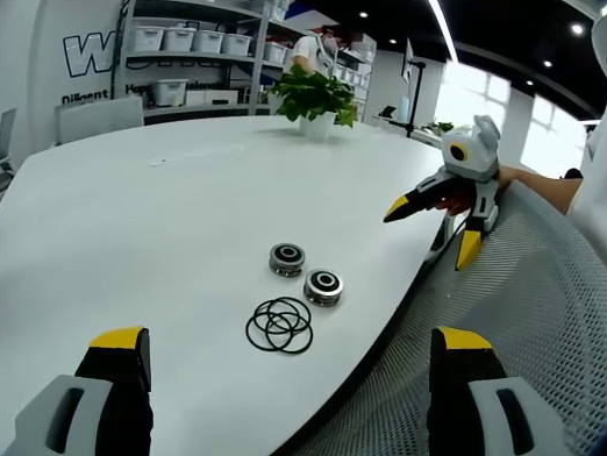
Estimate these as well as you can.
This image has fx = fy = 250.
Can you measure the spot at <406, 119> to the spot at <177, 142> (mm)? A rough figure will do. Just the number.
2117

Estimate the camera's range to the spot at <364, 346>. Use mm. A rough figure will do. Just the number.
213

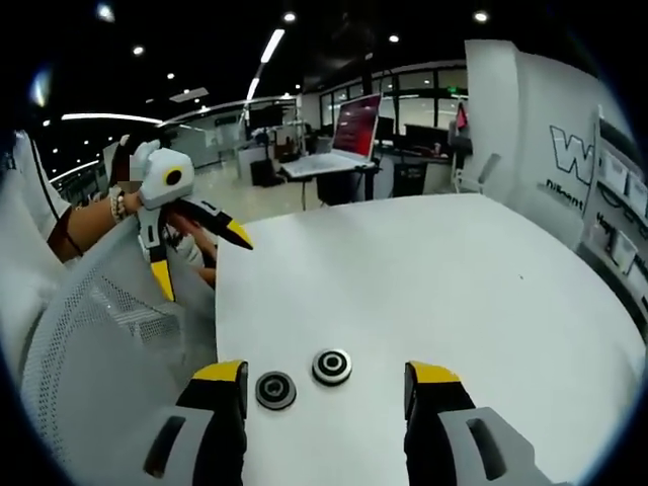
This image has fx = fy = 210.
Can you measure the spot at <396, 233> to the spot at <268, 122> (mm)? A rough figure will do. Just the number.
3093

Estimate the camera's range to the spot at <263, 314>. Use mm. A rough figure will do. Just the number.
293

